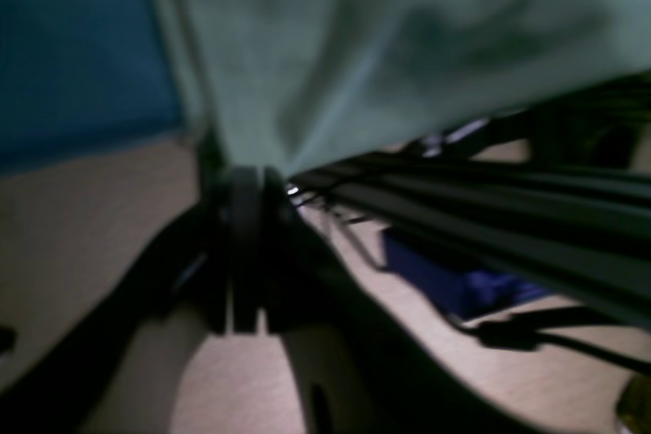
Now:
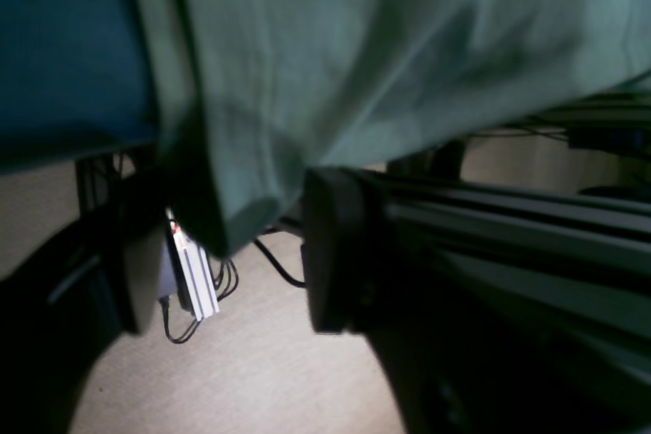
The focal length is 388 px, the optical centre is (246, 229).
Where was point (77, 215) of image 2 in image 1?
[196, 199]
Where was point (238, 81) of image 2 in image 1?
[236, 81]
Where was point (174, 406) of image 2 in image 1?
[279, 389]
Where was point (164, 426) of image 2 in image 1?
[268, 406]
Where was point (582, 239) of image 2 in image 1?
[625, 213]
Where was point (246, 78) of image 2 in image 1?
[242, 78]
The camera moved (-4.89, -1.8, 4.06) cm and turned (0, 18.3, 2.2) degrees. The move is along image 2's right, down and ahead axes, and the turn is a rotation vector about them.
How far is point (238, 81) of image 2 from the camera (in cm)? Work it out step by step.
Match in image 1: (236, 81)
Lens distortion: small
Corrected for the turn = (236, 81) rotated by (0, -18.3, -2.2) degrees = (100, 74)
Disparity in x = 100 - 238 = -138 px
Pixels from centre = 100 - 246 = -146 px
Depth = (focal length * move right - pixels from centre * move ahead) / disparity = (388 * (-4.89) - (-146) * 4.06) / (-138) = (-1897.32 - (-592.76)) / (-138) = -1304.56 / (-138) = 9.5 cm
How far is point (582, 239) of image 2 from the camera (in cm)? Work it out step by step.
Match in image 1: (625, 213)
Lens distortion: small
Corrected for the turn = (625, 213) rotated by (0, -18.3, -2.2) degrees = (435, 207)
Disparity in x = 435 - 582 = -147 px
Pixels from centre = 435 - 246 = 189 px
Depth = (focal length * move right - pixels from centre * move ahead) / disparity = (388 * (-4.89) - 189 * 4.06) / (-147) = (-1897.32 - 767.34) / (-147) = -2664.66 / (-147) = 18.1 cm
